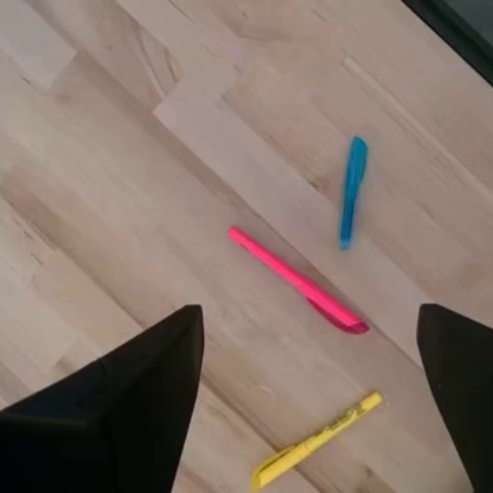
To grab the blue marker @ (352, 189), should the gripper head right or left in the camera's view? right
If the photo is rotated 90 degrees clockwise, which ends up farther left: the yellow marker @ (315, 438) or the blue marker @ (352, 189)? the yellow marker
If this photo were rotated a quarter turn clockwise, which part would the blue marker @ (352, 189) end up in, bottom or top? bottom
